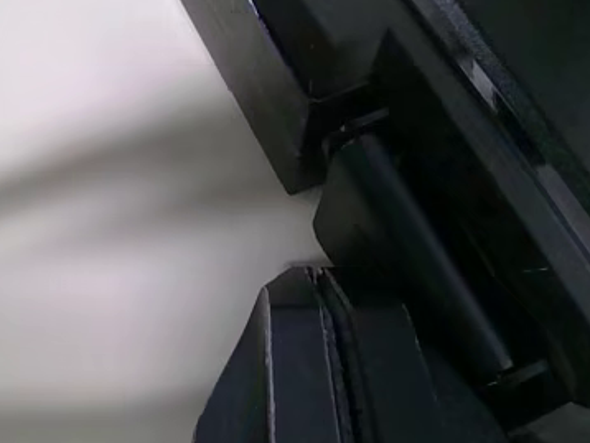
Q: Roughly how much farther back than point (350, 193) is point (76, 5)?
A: roughly 3.6 cm
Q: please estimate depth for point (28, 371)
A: roughly 9.5 cm
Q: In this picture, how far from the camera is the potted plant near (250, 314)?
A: no potted plant in this image
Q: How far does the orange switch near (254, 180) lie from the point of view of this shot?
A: no orange switch in view
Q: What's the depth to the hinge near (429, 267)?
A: roughly 7.6 cm
